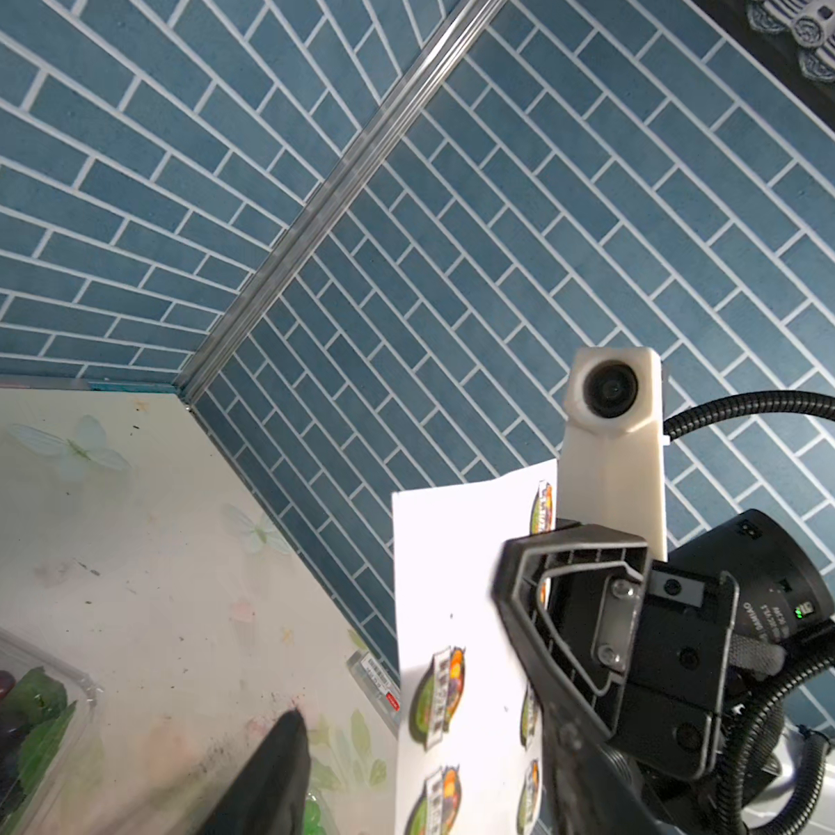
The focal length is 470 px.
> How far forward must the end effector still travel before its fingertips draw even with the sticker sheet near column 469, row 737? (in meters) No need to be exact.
0.01 metres
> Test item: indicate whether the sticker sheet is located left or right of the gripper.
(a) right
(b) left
a
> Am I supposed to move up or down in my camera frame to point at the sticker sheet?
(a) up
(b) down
b
